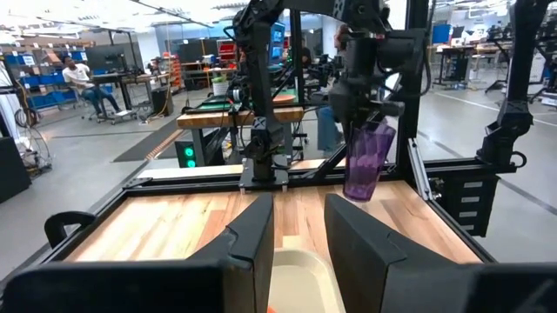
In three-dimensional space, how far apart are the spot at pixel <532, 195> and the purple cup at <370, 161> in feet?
7.9
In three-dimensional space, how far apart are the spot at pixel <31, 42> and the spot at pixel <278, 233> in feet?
20.2
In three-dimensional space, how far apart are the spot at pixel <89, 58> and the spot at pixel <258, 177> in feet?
18.4
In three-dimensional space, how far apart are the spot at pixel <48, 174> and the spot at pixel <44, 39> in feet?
10.1
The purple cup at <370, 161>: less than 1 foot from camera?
nope
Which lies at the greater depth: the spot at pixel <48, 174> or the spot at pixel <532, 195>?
spot at pixel <48, 174>
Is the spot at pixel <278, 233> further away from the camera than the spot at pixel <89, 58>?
nope
